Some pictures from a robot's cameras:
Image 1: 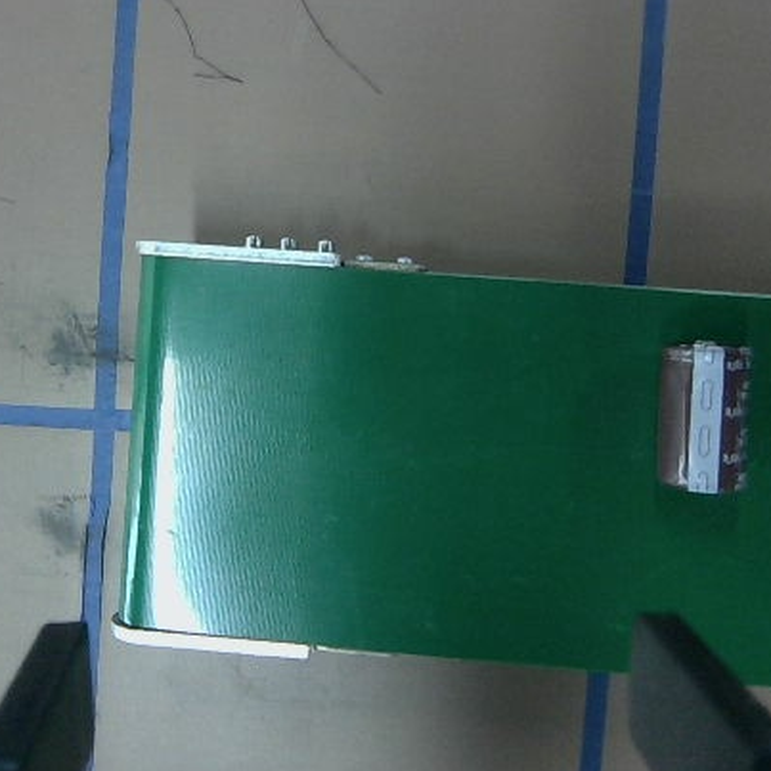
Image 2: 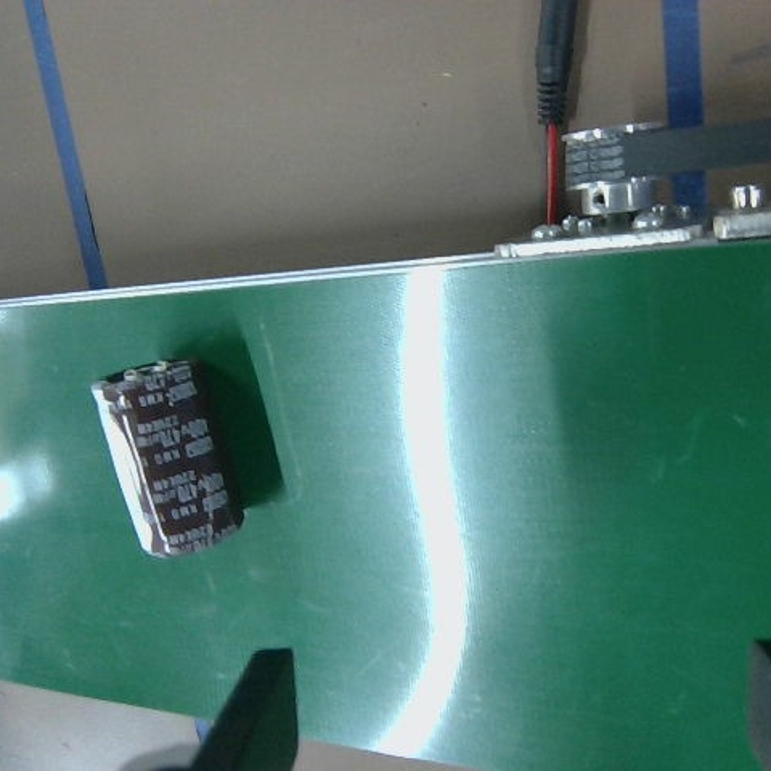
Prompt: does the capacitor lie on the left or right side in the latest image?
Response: left

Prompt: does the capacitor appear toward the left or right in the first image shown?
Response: right

